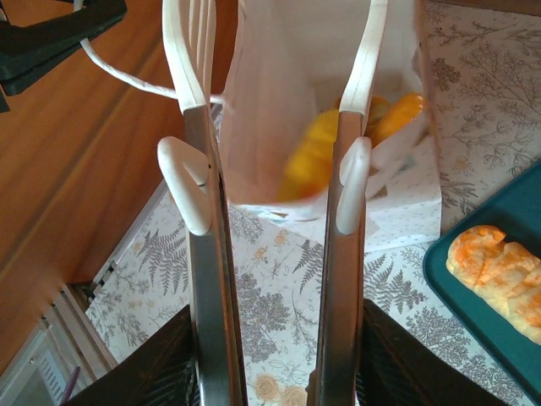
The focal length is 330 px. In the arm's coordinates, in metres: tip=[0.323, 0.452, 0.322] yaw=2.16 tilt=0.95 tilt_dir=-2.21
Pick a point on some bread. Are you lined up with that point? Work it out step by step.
Bread: pixel (499, 270)
Spot straight below the gripper: (278, 316)
Offset right in the picture ≈ 0.097 m
Offset up in the picture ≈ 0.052 m
Picture right, in the arm's axes = (cos(yaw), sin(yaw)) = (cos(2.16), sin(2.16)) = (-0.556, 0.831)
Picture up, in the arm's axes = (-sin(yaw), cos(yaw)) = (-0.831, -0.556)
Move = offset right × picture right + offset up × picture up = 0.097 × (-0.556, 0.831) + 0.052 × (-0.831, -0.556) = (-0.097, 0.052) m
Goal = tip + move = (0.323, 0.452) + (-0.097, 0.052) = (0.226, 0.504) m
Distance to move = √((-0.097)² + 0.052²) = 0.110 m
Lined up (within 0.02 m)? 0.110 ≥ 0.02, so no
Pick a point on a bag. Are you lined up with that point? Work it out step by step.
Bag: pixel (297, 57)
Spot straight below the gripper: (278, 316)
Offset right in the picture ≈ -0.038 m (as if seen from straight overhead; perspective puts the point's pixel right of the landing spot)
Offset up in the picture ≈ 0.251 m
Picture right, in the arm's axes = (cos(yaw), sin(yaw)) = (cos(2.16), sin(2.16)) = (-0.556, 0.831)
Picture up, in the arm's axes = (-sin(yaw), cos(yaw)) = (-0.831, -0.556)
Move = offset right × picture right + offset up × picture up = -0.038 × (-0.556, 0.831) + 0.251 × (-0.831, -0.556) = (-0.187, -0.171) m
Goal = tip + move = (0.323, 0.452) + (-0.187, -0.171) = (0.136, 0.281) m
Distance to move = √((-0.187)² + (-0.171)²) = 0.253 m
Lined up (within 0.02 m)? 0.253 ≥ 0.02, so no
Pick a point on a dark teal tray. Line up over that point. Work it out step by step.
Dark teal tray: pixel (513, 209)
Spot straight below the gripper: (278, 316)
Offset right in the picture ≈ 0.131 m
Offset up in the picture ≈ 0.118 m
Picture right, in the arm's axes = (cos(yaw), sin(yaw)) = (cos(2.16), sin(2.16)) = (-0.556, 0.831)
Picture up, in the arm's axes = (-sin(yaw), cos(yaw)) = (-0.831, -0.556)
Move = offset right × picture right + offset up × picture up = 0.131 × (-0.556, 0.831) + 0.118 × (-0.831, -0.556) = (-0.171, 0.043) m
Goal = tip + move = (0.323, 0.452) + (-0.171, 0.043) = (0.152, 0.495) m
Distance to move = √((-0.171)² + 0.043²) = 0.176 m
Lined up before moving (within 0.02 m)? 0.176 ≥ 0.02, so no
